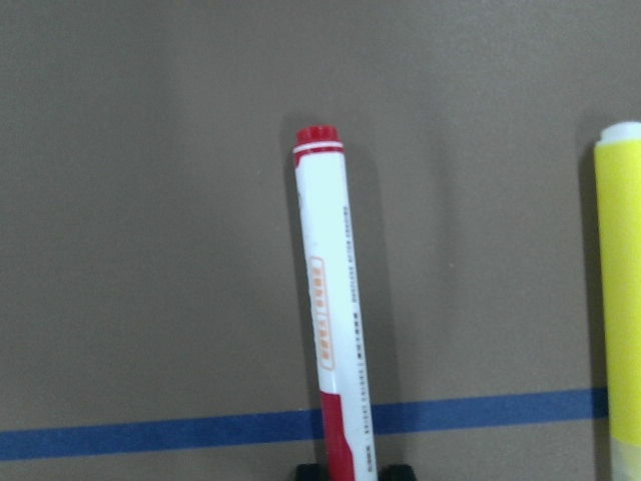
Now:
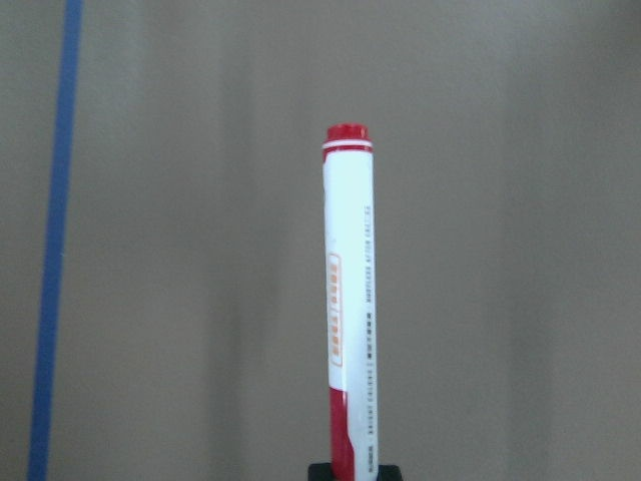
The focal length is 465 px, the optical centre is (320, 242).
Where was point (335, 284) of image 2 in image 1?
moved
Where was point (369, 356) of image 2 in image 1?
moved
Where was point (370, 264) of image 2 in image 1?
moved
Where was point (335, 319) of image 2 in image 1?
moved
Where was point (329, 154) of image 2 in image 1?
moved
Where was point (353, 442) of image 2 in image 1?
moved
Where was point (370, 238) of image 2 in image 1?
moved
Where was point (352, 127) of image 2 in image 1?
moved
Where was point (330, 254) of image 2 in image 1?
moved
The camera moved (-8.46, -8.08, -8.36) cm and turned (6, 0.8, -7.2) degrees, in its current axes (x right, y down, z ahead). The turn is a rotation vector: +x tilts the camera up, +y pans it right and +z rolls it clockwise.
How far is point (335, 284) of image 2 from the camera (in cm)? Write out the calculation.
Same point in image 1: it moved, so can't triangulate
Depth ≈ 12.8 cm
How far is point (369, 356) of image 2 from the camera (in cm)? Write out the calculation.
Same point in image 1: it moved, so can't triangulate
Depth ≈ 12.8 cm
